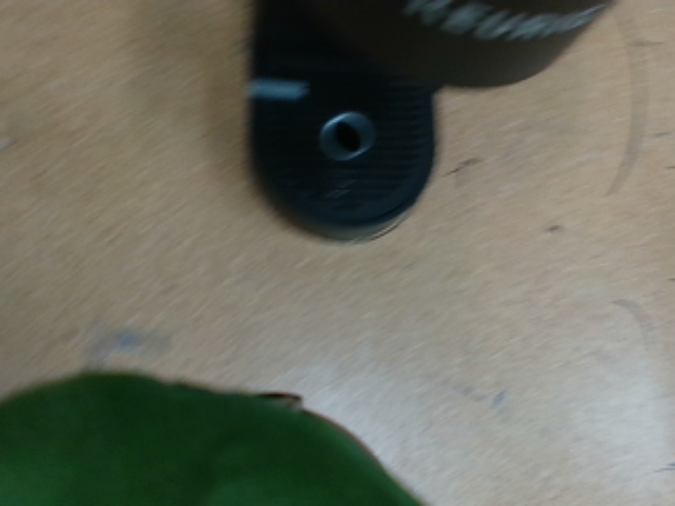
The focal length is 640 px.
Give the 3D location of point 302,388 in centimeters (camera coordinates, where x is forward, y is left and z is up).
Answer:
(38.0, 2.7, -8.0)

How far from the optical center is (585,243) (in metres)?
0.441

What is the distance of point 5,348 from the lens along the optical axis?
1.154 ft

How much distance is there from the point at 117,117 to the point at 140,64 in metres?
0.038

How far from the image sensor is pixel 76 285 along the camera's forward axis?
1.205 feet

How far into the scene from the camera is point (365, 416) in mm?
383

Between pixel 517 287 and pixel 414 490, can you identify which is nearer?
pixel 414 490

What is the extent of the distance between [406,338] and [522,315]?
8.0 centimetres

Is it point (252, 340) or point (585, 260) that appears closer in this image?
point (252, 340)

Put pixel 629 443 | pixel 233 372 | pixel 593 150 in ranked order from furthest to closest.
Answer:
pixel 593 150
pixel 629 443
pixel 233 372

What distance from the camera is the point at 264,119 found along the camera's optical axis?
385 millimetres

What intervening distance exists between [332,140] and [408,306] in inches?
4.47

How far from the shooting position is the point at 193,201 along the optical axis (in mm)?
392

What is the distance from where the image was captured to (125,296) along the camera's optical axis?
0.371 meters

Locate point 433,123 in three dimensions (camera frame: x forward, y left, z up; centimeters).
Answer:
(40.9, -5.4, 8.2)

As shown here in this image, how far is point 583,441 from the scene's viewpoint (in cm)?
40.8

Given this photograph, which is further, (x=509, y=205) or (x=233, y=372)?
(x=509, y=205)

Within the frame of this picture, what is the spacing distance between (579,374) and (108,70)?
0.352m

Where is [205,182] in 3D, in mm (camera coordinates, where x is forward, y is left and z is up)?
(396, 87, 43)

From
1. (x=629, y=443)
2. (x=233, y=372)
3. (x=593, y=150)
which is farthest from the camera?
(x=593, y=150)

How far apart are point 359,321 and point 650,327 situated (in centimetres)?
20.0

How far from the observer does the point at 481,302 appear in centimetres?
41.6

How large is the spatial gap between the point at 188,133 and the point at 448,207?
6.79 inches
